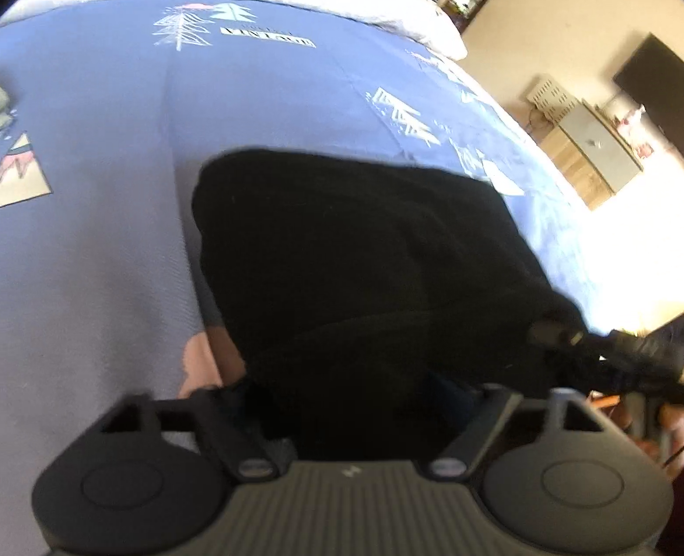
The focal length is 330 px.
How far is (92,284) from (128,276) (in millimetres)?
23

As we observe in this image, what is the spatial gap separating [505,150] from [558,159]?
0.847 m

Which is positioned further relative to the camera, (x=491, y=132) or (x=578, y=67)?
(x=578, y=67)

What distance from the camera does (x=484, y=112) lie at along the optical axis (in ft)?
2.097

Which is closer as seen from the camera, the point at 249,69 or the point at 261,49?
the point at 249,69

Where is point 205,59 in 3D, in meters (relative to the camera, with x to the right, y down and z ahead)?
(-0.171, -0.274, 0.315)

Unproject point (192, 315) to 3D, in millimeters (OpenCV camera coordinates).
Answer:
(-78, 19, 157)

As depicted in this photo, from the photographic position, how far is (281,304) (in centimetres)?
12.6

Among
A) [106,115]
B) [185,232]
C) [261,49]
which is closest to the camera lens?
[185,232]

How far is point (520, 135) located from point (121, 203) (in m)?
0.850

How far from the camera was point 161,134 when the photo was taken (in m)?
0.222

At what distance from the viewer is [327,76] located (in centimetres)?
40.1

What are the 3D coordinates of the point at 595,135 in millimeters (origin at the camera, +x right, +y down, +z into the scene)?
(989, -582, 907)

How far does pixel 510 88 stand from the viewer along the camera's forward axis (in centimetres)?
152.3

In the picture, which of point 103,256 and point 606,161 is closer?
point 103,256

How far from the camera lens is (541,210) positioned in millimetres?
459

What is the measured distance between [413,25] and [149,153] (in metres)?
0.943

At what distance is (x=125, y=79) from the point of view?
0.243 meters

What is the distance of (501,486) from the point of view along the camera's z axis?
48mm

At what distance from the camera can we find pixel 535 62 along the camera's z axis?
133.6 centimetres

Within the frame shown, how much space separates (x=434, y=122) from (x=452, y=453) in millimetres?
498

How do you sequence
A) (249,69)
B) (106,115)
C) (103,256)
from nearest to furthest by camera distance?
(103,256) → (106,115) → (249,69)

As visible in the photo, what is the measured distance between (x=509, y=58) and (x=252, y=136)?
205.0cm
